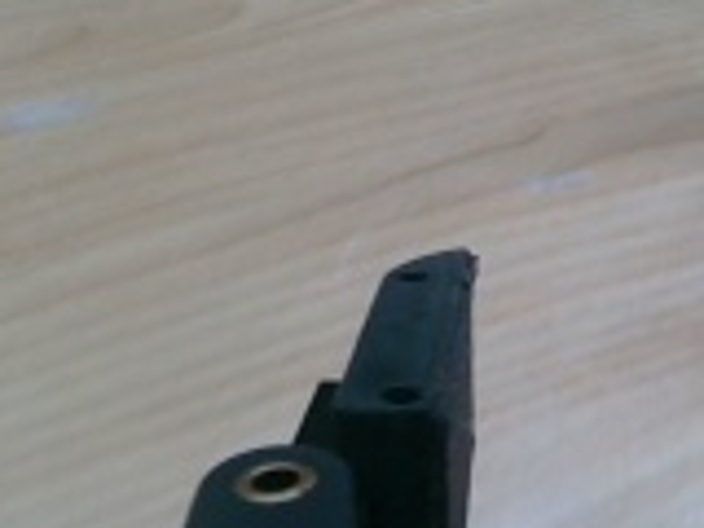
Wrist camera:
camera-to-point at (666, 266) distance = 21 cm.
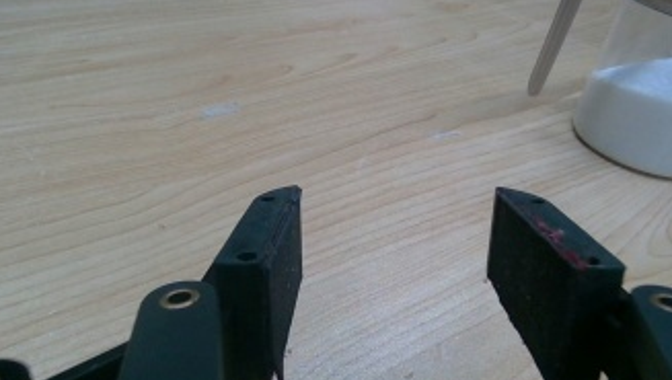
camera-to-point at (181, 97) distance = 26 cm.
